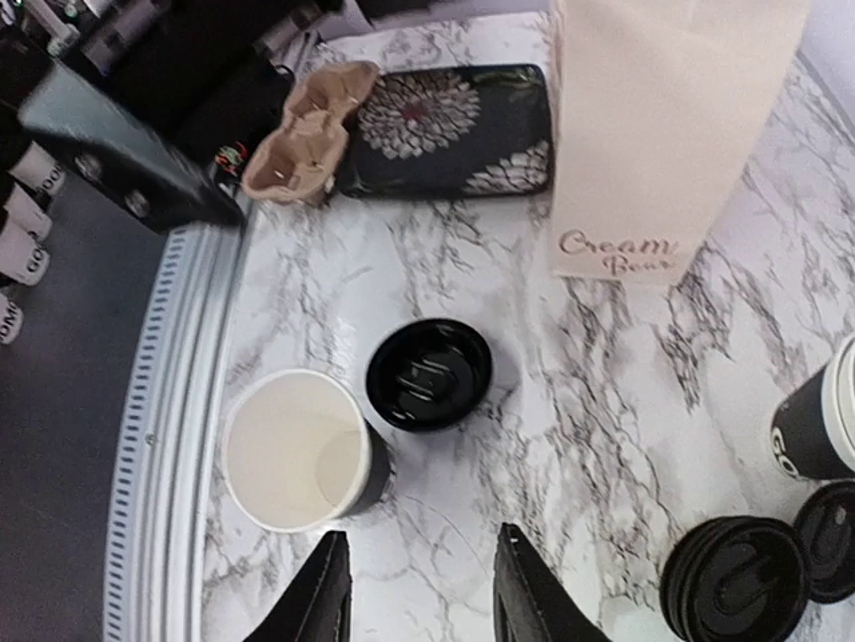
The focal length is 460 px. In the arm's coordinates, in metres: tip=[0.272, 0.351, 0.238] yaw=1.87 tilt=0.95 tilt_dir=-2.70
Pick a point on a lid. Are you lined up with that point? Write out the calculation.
Lid: at (432, 368)
Spot straight below the gripper: (483, 541)
Offset right in the picture ≈ -0.030 m
Offset up in the picture ≈ 0.126 m
Picture right, in the arm's axes = (cos(yaw), sin(yaw)) = (cos(1.87), sin(1.87)) = (-0.295, 0.956)
Picture up, in the arm's axes = (-sin(yaw), cos(yaw)) = (-0.956, -0.295)
Move = offset right × picture right + offset up × picture up = -0.030 × (-0.295, 0.956) + 0.126 × (-0.956, -0.295) = (-0.112, -0.066) m
Goal = tip + move = (0.272, 0.351) + (-0.112, -0.066) = (0.160, 0.285) m
Distance to move = √((-0.112)² + (-0.066)²) = 0.130 m
Lined up (within 0.02 m)? 0.130 ≥ 0.02, so no
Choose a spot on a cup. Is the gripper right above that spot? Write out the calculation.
Cup: at (307, 464)
Spot straight below the gripper: (483, 541)
Offset right in the picture ≈ -0.128 m
Offset up in the picture ≈ 0.058 m
Picture right, in the arm's axes = (cos(yaw), sin(yaw)) = (cos(1.87), sin(1.87)) = (-0.295, 0.956)
Picture up, in the arm's axes = (-sin(yaw), cos(yaw)) = (-0.956, -0.295)
Move = offset right × picture right + offset up × picture up = -0.128 × (-0.295, 0.956) + 0.058 × (-0.956, -0.295) = (-0.018, -0.139) m
Goal = tip + move = (0.272, 0.351) + (-0.018, -0.139) = (0.254, 0.212) m
Distance to move = √((-0.018)² + (-0.139)²) = 0.140 m
Lined up (within 0.02 m)? 0.140 ≥ 0.02, so no
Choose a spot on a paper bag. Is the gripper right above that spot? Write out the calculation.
Paper bag: at (672, 83)
Spot straight below the gripper: (483, 541)
Offset right in the picture ≈ 0.119 m
Offset up in the picture ≈ 0.179 m
Picture right, in the arm's axes = (cos(yaw), sin(yaw)) = (cos(1.87), sin(1.87)) = (-0.295, 0.956)
Picture up, in the arm's axes = (-sin(yaw), cos(yaw)) = (-0.956, -0.295)
Move = offset right × picture right + offset up × picture up = 0.119 × (-0.295, 0.956) + 0.179 × (-0.956, -0.295) = (-0.206, 0.061) m
Goal = tip + move = (0.272, 0.351) + (-0.206, 0.061) = (0.066, 0.412) m
Distance to move = √((-0.206)² + 0.061²) = 0.215 m
Lined up (within 0.02 m)? 0.215 ≥ 0.02, so no
